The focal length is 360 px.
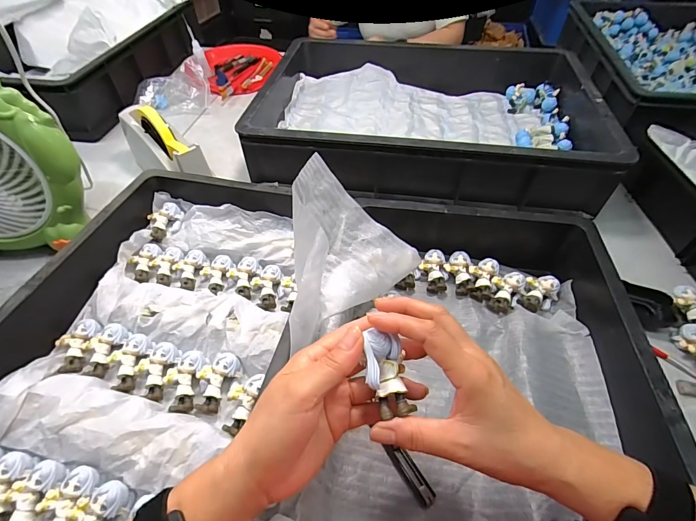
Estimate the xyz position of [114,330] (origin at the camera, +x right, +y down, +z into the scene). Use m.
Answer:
(-0.264, 0.080, 0.404)

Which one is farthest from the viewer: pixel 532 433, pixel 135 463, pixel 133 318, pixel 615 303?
pixel 133 318

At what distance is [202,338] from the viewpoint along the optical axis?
41.1 centimetres

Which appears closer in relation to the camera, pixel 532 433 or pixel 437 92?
pixel 532 433

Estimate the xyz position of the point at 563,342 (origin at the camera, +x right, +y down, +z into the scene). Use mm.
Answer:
(255, 97, 423)

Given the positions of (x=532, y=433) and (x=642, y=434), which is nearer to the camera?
(x=532, y=433)

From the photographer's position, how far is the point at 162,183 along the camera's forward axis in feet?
1.691

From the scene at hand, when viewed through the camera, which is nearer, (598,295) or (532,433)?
(532,433)

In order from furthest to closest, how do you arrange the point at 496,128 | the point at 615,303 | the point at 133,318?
1. the point at 496,128
2. the point at 133,318
3. the point at 615,303

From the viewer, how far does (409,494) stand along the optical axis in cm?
33.4

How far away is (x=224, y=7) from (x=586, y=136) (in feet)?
7.085

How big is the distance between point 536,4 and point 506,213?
1.996 meters

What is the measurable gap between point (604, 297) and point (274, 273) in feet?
1.290

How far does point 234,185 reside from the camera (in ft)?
1.667

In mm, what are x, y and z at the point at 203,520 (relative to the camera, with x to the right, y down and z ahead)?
(-79, 142, 195)

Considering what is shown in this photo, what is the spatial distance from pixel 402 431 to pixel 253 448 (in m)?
0.095

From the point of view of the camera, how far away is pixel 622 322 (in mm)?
369

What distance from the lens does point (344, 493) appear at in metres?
0.327

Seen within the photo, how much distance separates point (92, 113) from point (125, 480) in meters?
0.688

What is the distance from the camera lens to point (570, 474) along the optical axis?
0.220 meters

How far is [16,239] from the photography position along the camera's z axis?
0.502 metres

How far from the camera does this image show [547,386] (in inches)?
15.02

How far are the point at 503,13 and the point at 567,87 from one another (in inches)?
61.07
